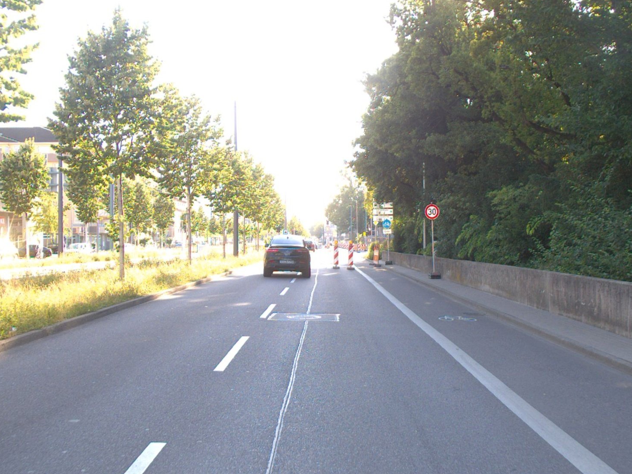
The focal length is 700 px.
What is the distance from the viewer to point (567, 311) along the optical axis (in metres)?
13.5

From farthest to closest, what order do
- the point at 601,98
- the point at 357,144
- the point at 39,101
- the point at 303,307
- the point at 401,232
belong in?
the point at 401,232 > the point at 357,144 > the point at 303,307 > the point at 601,98 > the point at 39,101

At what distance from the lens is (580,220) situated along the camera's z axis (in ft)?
51.4

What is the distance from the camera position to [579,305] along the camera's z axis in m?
12.9

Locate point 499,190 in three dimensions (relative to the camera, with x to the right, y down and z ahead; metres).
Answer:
(6.24, -1.52, 23.50)

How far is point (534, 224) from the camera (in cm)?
1976

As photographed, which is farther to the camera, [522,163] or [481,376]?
[522,163]

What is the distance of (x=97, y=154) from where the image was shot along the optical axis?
788 inches

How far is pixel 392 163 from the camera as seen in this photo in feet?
133

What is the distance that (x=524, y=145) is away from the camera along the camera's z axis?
21429 mm

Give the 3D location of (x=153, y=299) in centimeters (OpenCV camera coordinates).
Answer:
(-401, 148, 1734)

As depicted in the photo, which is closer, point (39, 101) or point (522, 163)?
point (39, 101)

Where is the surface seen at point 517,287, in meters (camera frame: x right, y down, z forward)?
(5.01, 1.20, 17.15)

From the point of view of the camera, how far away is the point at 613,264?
1226 centimetres

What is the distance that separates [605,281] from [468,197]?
43.2 ft

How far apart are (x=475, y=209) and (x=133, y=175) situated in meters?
12.3

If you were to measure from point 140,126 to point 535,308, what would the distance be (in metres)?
11.5

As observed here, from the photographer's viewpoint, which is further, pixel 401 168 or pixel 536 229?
pixel 401 168

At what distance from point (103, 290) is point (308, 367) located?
10303 millimetres

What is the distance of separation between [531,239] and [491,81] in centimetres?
511

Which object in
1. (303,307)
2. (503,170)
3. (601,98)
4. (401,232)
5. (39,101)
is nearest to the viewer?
(39,101)

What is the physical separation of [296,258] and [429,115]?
9366 millimetres

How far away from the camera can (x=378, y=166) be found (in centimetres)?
4158
